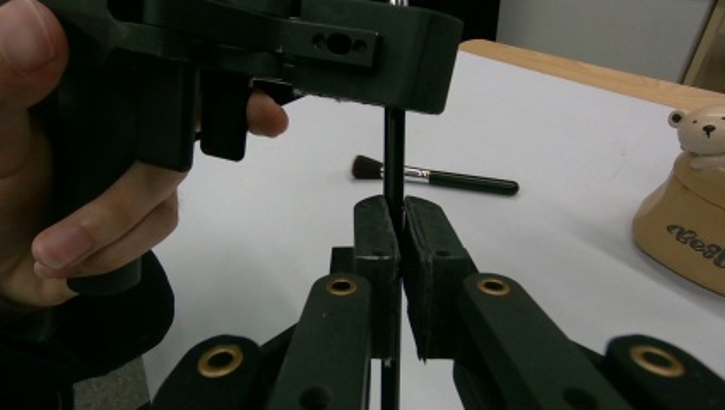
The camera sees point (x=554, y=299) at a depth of 23.0 cm.
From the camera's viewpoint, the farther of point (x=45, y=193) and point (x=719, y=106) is point (x=719, y=106).
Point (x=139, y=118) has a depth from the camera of 10.5 cm.
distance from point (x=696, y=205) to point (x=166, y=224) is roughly 26.1 cm
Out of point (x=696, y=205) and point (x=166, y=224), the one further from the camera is point (x=696, y=205).
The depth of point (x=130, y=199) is 12.0 cm.
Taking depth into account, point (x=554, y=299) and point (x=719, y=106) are 13.1 cm apart.
